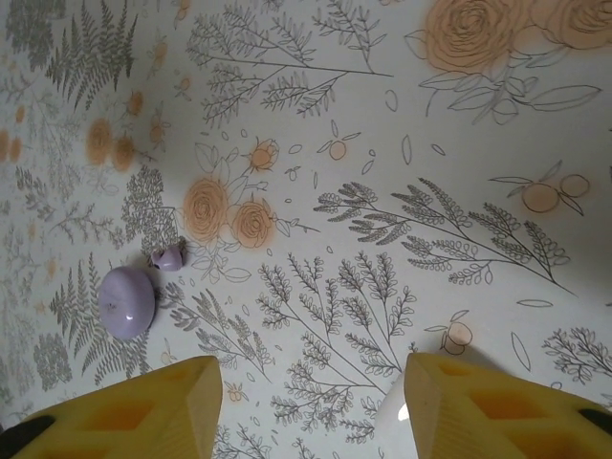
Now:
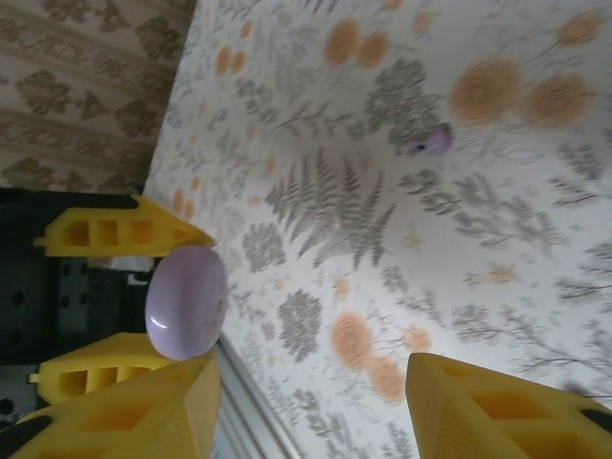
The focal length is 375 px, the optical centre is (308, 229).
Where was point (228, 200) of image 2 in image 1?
[17, 306]
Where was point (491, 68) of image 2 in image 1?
[208, 185]
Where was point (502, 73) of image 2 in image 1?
[216, 190]
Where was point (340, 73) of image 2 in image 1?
[100, 174]
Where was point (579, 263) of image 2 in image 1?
[284, 382]
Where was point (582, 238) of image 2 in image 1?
[284, 358]
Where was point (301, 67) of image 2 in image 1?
[69, 163]
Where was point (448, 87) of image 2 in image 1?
[180, 200]
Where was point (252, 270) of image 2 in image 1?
[44, 387]
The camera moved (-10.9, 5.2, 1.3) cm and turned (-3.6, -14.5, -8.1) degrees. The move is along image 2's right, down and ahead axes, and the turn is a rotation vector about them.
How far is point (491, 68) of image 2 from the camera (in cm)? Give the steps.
Match in image 1: (208, 185)
Lens distortion: small
With the camera's turn undone = (208, 185) rotated by (3.6, 14.5, 8.1) degrees = (313, 156)
Disparity in x = 313 - 491 = -178 px
Pixels from centre = 313 - 308 = 5 px
Depth = (focal length * move right - pixels from centre * move ahead) / disparity = (375 * (-10.9) - 5 * 1.3) / (-178) = (-4087.5 - 6.5) / (-178) = -4094 / (-178) = 23.0 cm
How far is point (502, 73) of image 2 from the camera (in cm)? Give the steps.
Match in image 1: (216, 190)
Lens distortion: small
With the camera's turn undone = (216, 190) rotated by (3.6, 14.5, 8.1) degrees = (320, 162)
Disparity in x = 320 - 502 = -182 px
Pixels from centre = 320 - 308 = 12 px
Depth = (focal length * move right - pixels from centre * move ahead) / disparity = (375 * (-10.9) - 12 * 1.3) / (-182) = (-4087.5 - 15.6) / (-182) = -4103.1 / (-182) = 22.5 cm
